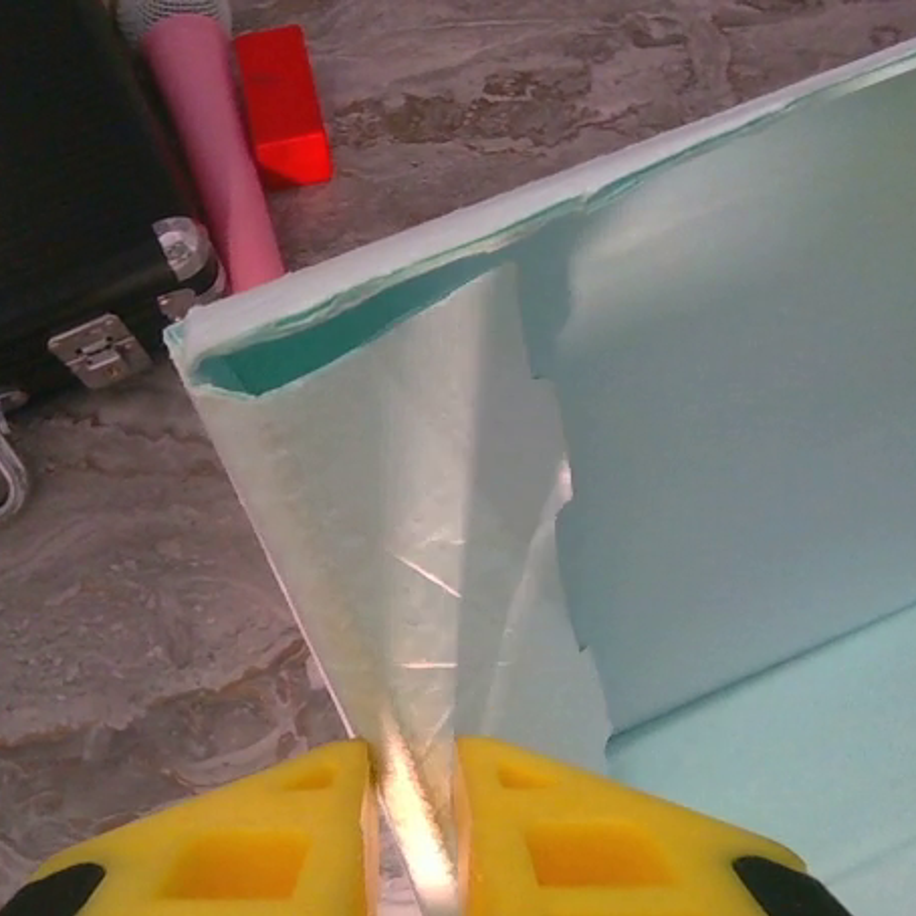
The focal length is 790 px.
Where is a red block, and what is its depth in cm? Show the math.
Position in the image: (283, 109)
Edge pixels: (247, 115), (318, 100)
Span in the image = sqrt((318 - 247)**2 + (115 - 100)**2) = 73 px
Actual span ~ 3.0 cm
Distance = focal length * actual span / span in the image = 790 * 3.0 / 73 = 32.5 cm
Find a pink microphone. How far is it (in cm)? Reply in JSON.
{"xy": [184, 49], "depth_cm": 32.7}
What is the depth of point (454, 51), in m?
0.369
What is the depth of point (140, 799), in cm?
27.9
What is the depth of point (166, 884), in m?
0.062
